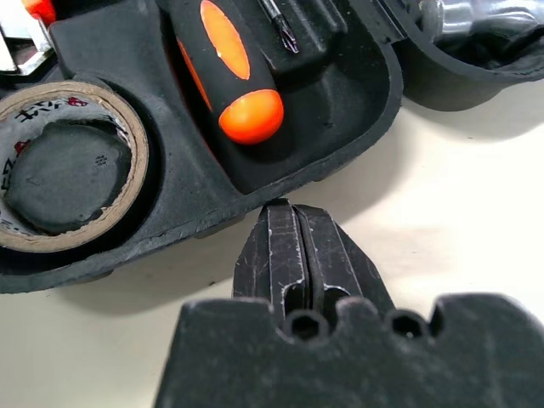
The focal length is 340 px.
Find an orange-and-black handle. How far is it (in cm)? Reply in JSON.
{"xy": [225, 61], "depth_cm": 11.2}
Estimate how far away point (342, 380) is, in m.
0.04
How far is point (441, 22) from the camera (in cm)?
12.5
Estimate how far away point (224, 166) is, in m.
0.12
